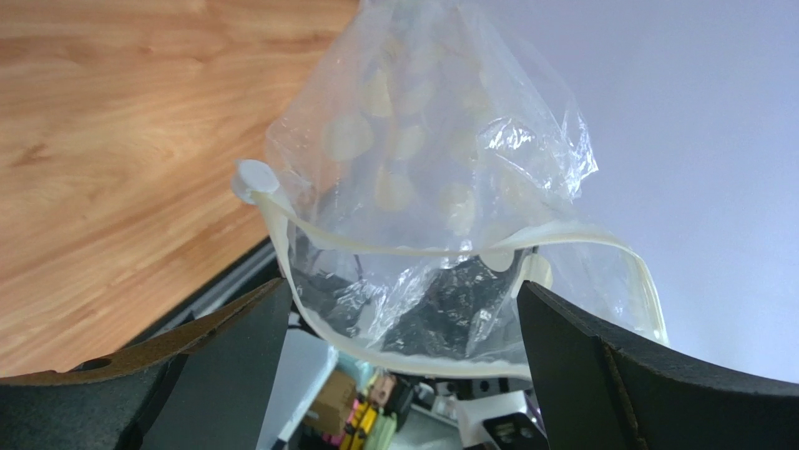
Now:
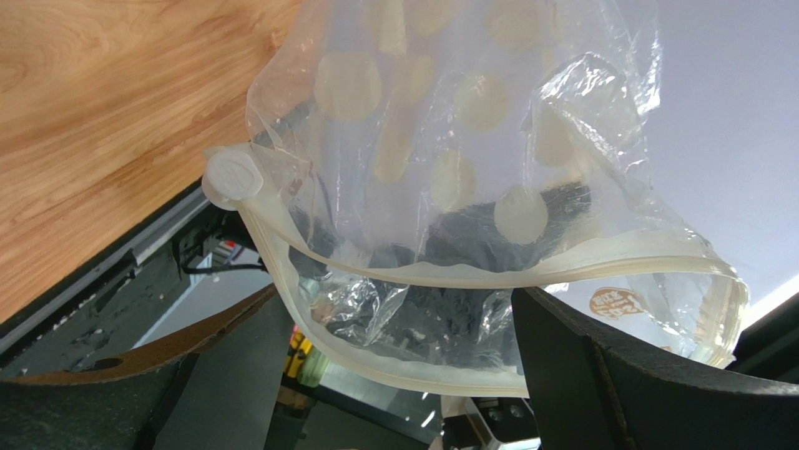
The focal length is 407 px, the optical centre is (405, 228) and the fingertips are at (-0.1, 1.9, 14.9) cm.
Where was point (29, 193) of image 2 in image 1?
[121, 264]
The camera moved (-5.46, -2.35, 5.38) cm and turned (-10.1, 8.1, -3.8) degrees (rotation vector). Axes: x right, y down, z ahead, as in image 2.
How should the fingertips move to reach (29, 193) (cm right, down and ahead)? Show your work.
In image 1: (121, 264)
Lens distortion: small
Corrected for the turn = (121, 264) rotated by (10.1, -8.1, 3.8) degrees = (24, 169)
Disparity in y = 169 - 193 = -24 px
Pixels from centre = 169 - 228 = -59 px
Depth = (focal length · move down - pixels from centre · move ahead) / disparity = (407 · (-2.35) - (-59) · 5.38) / (-24) = (-956.45 - (-317.42)) / (-24) = -639.03 / (-24) = 26.6 cm
Right of the camera ≈ -24.9 cm
Down from the camera ≈ -2.4 cm
From the fingertips = (right, down, depth) - fingertips = (-24.9, -2.4, 26.6) - (-0.1, 1.9, 14.9) = (-24.8, -4.3, 11.7) cm
Between the fingers? no
